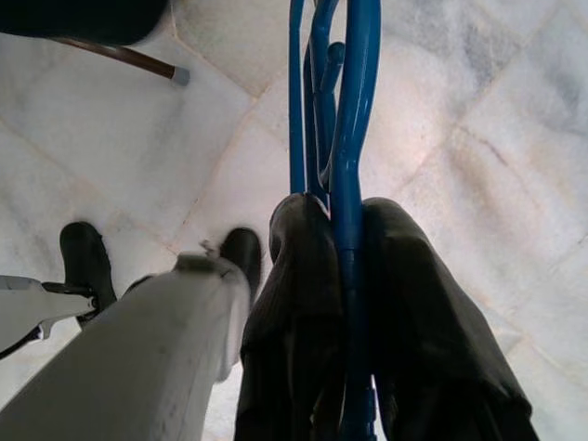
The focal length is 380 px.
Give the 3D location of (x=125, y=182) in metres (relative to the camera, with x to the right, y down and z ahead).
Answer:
(-0.282, -0.064, 0.629)

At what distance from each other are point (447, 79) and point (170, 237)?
1.737 ft

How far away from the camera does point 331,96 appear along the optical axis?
12.0 cm

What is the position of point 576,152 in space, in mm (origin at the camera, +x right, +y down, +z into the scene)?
(468, -112, 621)

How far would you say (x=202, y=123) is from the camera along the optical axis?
61.4cm

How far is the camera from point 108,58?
0.61 meters

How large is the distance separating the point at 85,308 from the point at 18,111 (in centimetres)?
35.1

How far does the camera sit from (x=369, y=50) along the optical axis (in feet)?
0.25

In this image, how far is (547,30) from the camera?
1.939ft

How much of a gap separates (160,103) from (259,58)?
0.584 feet

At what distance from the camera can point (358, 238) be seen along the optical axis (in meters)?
0.08

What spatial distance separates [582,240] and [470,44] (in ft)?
1.25

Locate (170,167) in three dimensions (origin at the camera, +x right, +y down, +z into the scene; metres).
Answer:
(-0.204, -0.088, 0.622)

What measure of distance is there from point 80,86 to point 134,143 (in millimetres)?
129

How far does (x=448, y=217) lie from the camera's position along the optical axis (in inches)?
25.04

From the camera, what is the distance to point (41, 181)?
2.100ft

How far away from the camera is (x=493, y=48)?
23.51 inches

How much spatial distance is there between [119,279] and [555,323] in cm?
76.5
